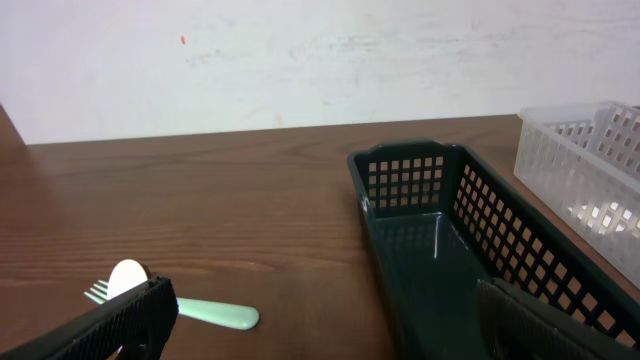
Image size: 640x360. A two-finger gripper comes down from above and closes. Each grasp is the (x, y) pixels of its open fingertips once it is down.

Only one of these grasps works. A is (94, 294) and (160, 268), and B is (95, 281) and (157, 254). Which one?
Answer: A

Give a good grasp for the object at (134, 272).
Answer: [[108, 271], [156, 285]]

